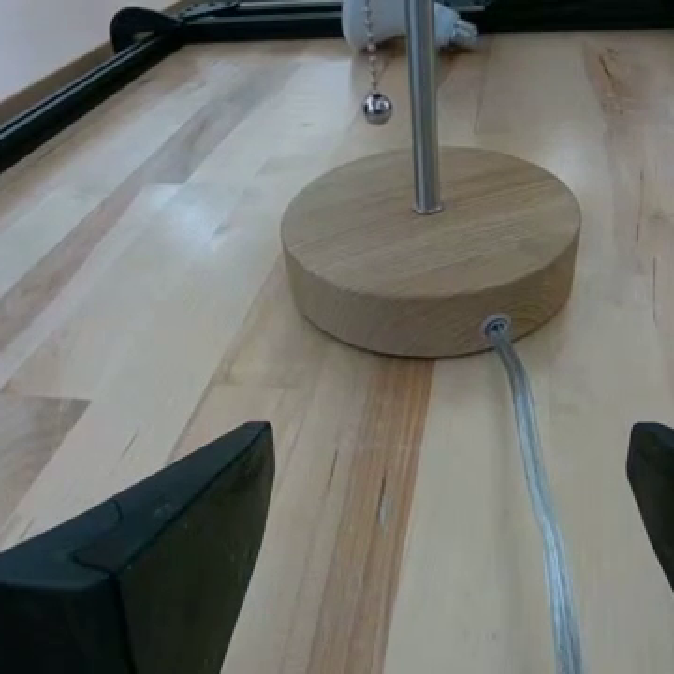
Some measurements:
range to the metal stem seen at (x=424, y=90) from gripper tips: 19 centimeters
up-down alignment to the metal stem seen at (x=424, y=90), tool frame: up by 7 centimeters
